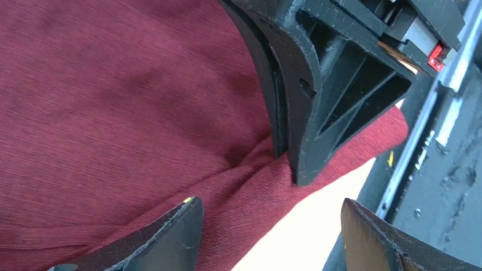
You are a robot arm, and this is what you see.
<question>What's the remaining forward stroke to the red connector located at (x=436, y=56) (centimetres)?</question>
<answer>4.1 centimeters</answer>
<question>Looking down from my wrist, is the red connector located at (x=436, y=56) off to my left? (Y/N)</question>
<answer>N</answer>
<question>how far left or right do the fingers have to go to be in line with the yellow fleck located at (x=390, y=160)
Answer in centimetres.</question>
<answer>9.9 centimeters to the right</answer>
<question>What distance separates the yellow fleck located at (x=390, y=160) from the camera (centimetres)?</question>
<answer>28.6 centimeters</answer>
